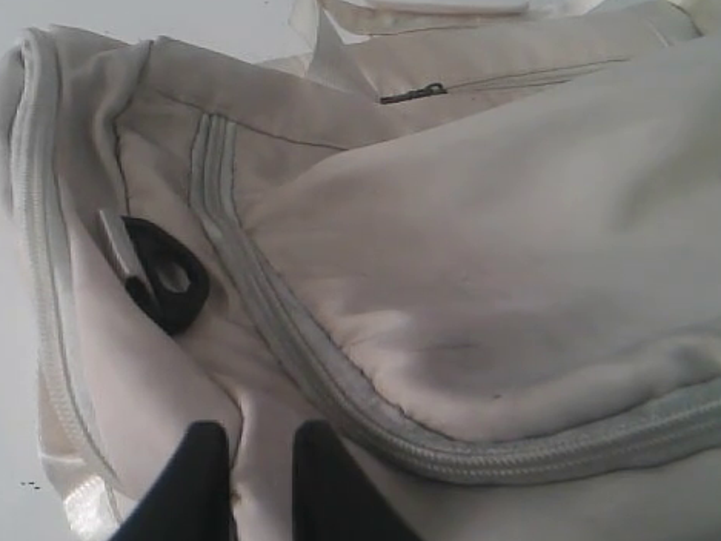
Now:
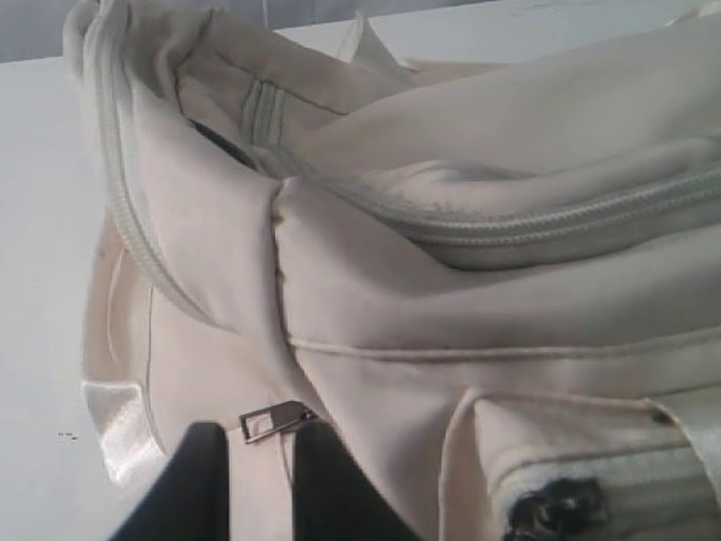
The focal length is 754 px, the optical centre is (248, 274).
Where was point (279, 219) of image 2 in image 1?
[236, 496]
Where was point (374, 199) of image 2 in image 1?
[333, 366]
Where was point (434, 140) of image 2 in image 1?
[394, 210]
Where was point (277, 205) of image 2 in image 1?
[235, 479]
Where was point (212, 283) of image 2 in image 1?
hidden
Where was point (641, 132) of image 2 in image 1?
[607, 209]
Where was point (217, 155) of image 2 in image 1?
[168, 374]
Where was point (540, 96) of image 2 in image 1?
[506, 157]
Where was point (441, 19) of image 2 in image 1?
out of view
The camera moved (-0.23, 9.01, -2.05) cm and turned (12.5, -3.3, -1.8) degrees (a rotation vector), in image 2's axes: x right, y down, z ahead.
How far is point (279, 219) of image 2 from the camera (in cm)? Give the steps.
In image 1: (236, 496)
Lens distortion: small
Corrected for the turn = (236, 496) rotated by (-12.5, 3.3, 1.8) degrees = (270, 691)
Shift in y = 691 - 219 = 472 px
Pixels from centre = 691 - 274 = 417 px
Depth = (focal length * move down - pixels from centre * move ahead) / shift = (754 * 9.01 - 417 * (-2.05)) / 472 = (6793.54 - (-854.85)) / 472 = 7648.39 / 472 = 16.2 cm
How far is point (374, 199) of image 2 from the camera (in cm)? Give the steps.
In image 1: (333, 366)
Lens distortion: small
Corrected for the turn = (333, 366) rotated by (-12.5, 3.3, 1.8) degrees = (377, 546)
Shift in y = 546 - 199 = 347 px
Pixels from centre = 546 - 274 = 272 px
Depth = (focal length * move down - pixels from centre * move ahead) / shift = (754 * 9.01 - 272 * (-2.05)) / 347 = (6793.54 - (-557.6)) / 347 = 7351.14 / 347 = 21.2 cm
